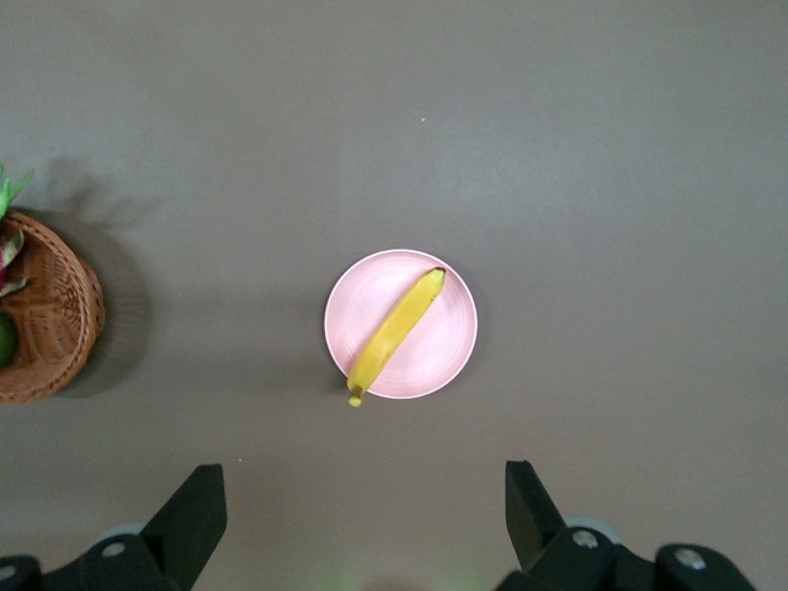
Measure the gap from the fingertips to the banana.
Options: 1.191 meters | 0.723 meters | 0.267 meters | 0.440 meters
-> 0.440 meters
